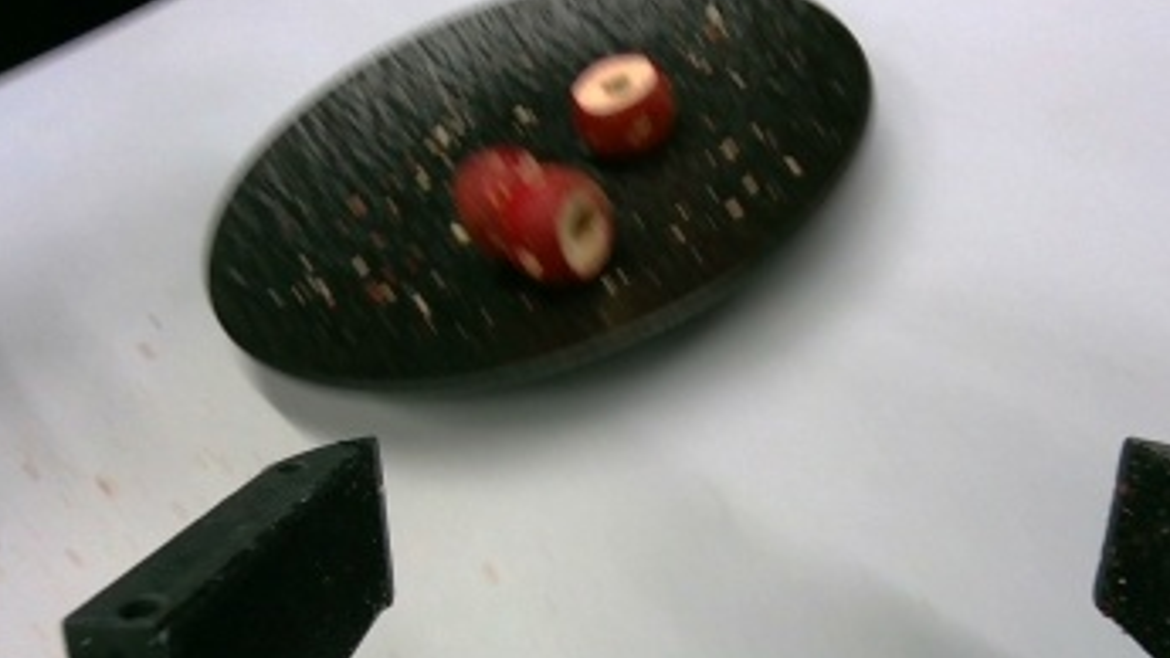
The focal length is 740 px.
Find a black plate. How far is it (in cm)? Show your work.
Pixel: (357, 296)
Edges: (216, 302), (865, 63)
Apparent span = √((865 − 216)² + (302 − 63)²) = 692 px
Actual span ≈ 19.9 cm
Depth = focal length × actual span / apparent span = 740 × 19.9 / 692 = 21.3 cm
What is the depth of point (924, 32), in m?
0.26
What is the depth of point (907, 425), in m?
0.16
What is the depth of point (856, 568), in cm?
14.6
